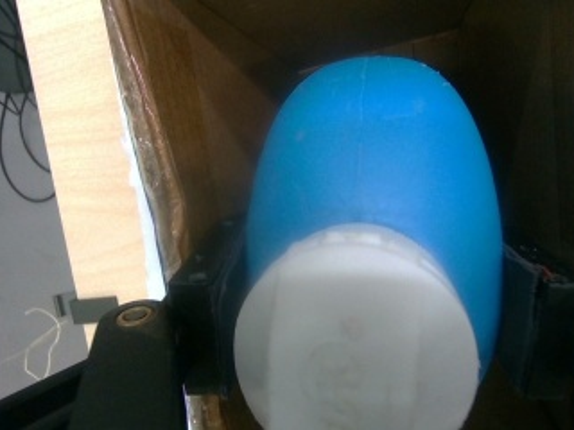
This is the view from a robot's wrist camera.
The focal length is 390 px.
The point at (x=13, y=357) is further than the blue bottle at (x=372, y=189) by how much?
121.7 cm

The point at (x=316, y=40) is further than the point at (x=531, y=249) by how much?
10.8 cm

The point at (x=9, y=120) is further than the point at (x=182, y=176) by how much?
107.0 cm

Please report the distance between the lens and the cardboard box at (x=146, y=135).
9.1 cm

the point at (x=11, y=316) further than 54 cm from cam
yes

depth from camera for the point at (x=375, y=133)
7.3 cm

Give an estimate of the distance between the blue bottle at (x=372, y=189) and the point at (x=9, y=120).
138.1 cm

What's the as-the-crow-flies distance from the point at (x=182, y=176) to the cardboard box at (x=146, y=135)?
1.3 cm

